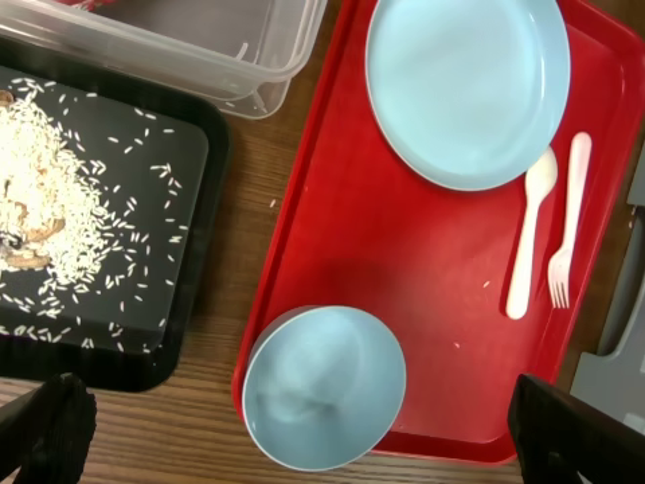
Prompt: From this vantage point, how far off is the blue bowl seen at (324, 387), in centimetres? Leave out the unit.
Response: 34.8

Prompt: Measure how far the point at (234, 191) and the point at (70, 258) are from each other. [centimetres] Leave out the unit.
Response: 11.6

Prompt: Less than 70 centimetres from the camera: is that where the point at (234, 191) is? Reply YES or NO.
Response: YES

